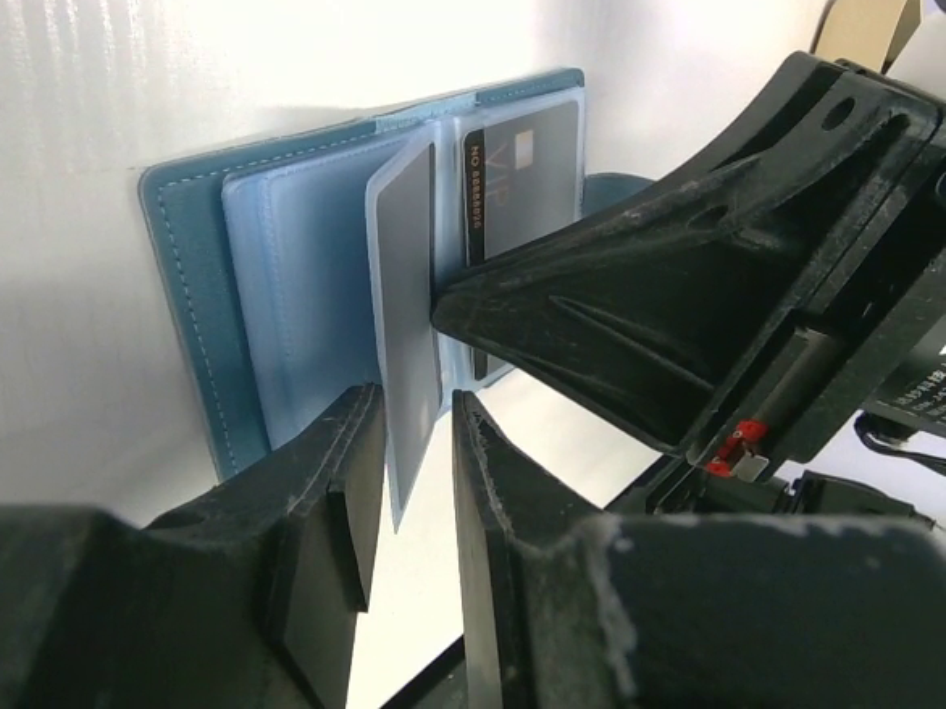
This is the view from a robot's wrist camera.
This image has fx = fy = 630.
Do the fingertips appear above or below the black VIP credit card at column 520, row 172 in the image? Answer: below
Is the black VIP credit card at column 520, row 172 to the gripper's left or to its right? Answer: right
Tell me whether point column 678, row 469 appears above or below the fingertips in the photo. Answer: below
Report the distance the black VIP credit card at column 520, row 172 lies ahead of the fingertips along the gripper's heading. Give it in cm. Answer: 8.1
